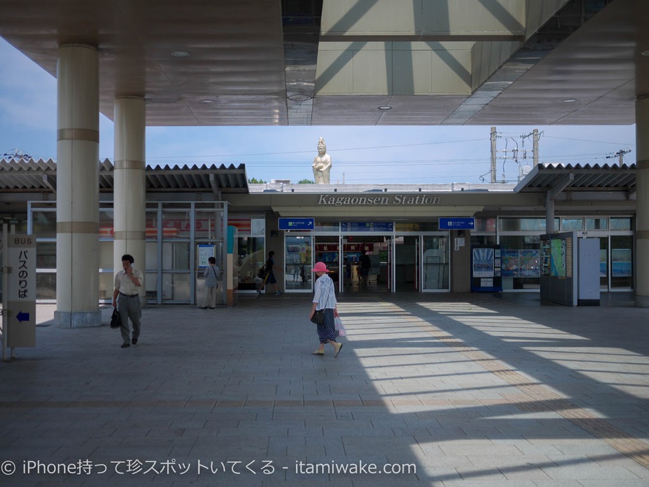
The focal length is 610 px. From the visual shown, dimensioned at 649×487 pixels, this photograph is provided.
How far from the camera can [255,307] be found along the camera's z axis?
18344mm

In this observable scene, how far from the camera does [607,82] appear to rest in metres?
16.1

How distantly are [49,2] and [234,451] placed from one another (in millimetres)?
9397

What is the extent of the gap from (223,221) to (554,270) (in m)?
10.4

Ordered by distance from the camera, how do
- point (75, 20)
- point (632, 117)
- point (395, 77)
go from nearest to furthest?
point (75, 20)
point (395, 77)
point (632, 117)

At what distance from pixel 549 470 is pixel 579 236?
15.0 m

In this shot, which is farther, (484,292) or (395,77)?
(484,292)

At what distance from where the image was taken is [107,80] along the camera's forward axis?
15.6 metres

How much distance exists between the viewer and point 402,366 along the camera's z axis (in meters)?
9.02

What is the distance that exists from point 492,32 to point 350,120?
7905 millimetres

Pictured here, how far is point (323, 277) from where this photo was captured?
9633 mm

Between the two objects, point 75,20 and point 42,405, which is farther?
point 75,20

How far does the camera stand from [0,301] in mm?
19938

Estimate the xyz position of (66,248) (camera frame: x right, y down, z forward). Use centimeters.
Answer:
(-545, 11, 1282)

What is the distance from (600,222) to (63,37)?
20.6 m

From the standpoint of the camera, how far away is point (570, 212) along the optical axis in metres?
24.2

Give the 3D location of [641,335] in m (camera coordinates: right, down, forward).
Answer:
(6.28, 1.81, 12.02)

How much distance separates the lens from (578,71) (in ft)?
49.9

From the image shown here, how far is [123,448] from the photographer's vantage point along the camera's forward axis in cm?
517

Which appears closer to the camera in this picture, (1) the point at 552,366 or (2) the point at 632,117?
(1) the point at 552,366

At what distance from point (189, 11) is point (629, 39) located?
9.17m

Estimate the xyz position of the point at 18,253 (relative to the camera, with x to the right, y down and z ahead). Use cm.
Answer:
(-474, 15, 941)

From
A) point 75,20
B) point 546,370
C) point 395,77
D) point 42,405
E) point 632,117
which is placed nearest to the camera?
point 42,405
